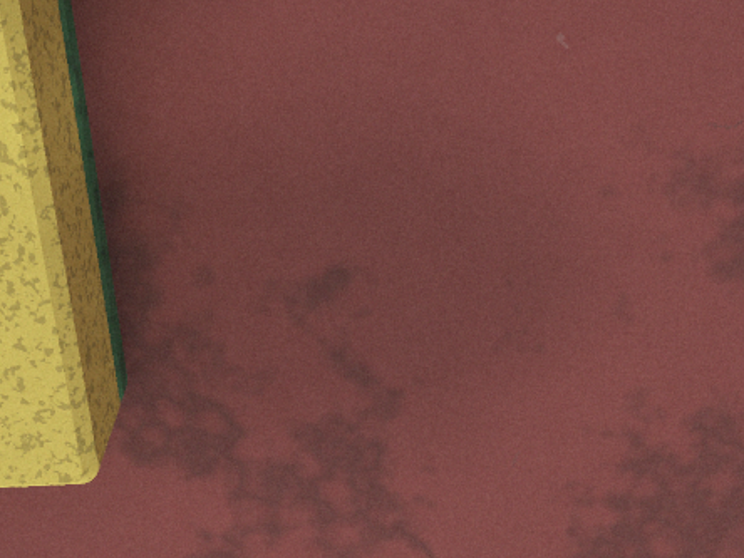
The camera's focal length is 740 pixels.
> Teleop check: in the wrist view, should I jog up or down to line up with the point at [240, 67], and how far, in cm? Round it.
Up: 3 centimeters.
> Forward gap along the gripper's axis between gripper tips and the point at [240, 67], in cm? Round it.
5 centimeters.
